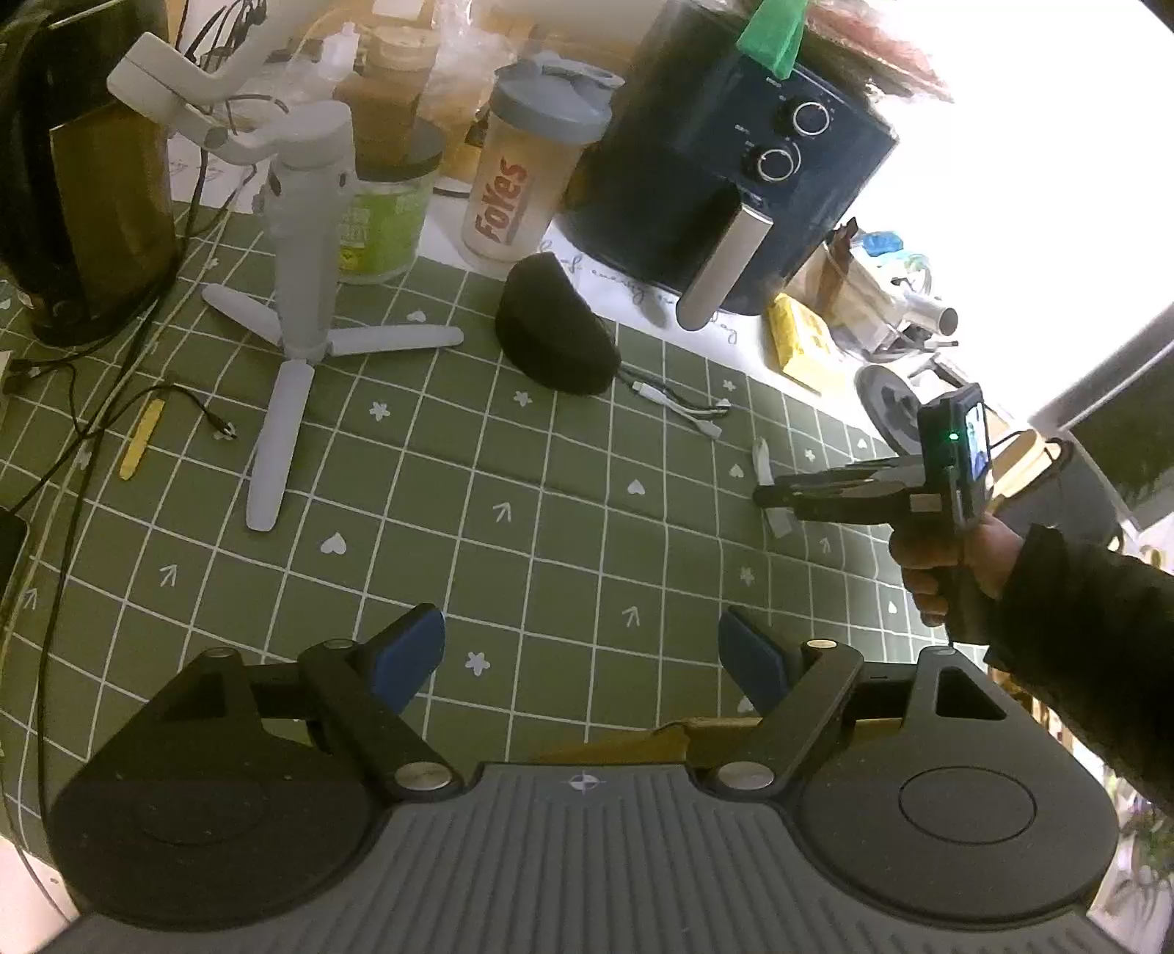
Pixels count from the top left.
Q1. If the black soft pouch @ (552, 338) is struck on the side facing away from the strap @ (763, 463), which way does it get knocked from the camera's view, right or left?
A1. Right

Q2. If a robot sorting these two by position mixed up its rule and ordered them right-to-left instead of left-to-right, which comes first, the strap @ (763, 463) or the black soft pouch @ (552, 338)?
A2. The strap

